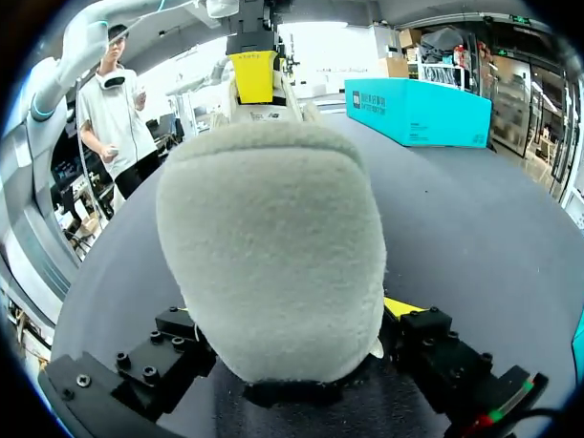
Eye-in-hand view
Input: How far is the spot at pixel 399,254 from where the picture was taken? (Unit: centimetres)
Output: 14.6 centimetres
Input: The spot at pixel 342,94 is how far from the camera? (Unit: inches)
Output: 67.4 inches
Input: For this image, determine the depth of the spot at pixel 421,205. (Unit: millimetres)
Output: 189 millimetres
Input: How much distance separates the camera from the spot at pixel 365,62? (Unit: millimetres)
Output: 2884 millimetres
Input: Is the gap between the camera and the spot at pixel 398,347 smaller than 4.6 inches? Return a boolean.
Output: true
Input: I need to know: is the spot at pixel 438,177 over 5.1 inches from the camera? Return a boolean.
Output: true
